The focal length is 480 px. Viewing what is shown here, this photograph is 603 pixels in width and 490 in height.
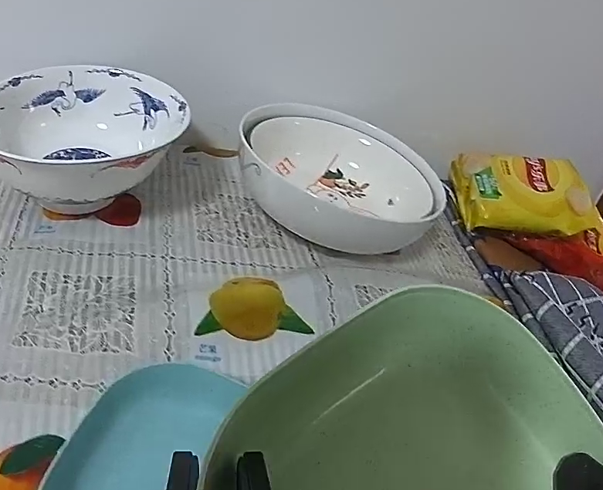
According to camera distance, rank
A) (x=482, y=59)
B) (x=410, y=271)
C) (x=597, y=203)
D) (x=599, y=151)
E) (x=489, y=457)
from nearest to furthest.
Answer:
1. (x=489, y=457)
2. (x=410, y=271)
3. (x=482, y=59)
4. (x=599, y=151)
5. (x=597, y=203)

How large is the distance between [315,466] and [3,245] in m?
0.296

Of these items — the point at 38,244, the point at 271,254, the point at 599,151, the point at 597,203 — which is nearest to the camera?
the point at 38,244

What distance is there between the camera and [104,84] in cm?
40.6

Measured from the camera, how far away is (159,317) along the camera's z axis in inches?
11.88

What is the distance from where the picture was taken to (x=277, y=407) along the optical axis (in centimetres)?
12.8

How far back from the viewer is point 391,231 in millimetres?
375

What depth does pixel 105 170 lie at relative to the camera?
0.302 metres

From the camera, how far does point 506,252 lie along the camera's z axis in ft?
1.713

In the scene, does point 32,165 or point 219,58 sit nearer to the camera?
point 32,165

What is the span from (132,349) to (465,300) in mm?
205

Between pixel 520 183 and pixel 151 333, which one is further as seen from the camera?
pixel 520 183

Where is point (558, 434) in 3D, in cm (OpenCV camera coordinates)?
(10.2, 6.5, 15.3)

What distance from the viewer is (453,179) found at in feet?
1.826

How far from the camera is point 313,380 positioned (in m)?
0.138

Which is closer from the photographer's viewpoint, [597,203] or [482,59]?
[482,59]

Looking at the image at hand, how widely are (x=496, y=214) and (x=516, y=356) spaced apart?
0.368 m

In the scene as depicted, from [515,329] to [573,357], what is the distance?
10.38 inches

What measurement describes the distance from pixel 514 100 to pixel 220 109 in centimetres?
36.5

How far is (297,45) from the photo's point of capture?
0.457 meters

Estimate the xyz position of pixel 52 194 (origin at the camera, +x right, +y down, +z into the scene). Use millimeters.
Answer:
(-175, -43, 308)

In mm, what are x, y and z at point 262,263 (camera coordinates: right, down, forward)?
(-31, 15, 378)

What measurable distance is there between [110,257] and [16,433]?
154 millimetres
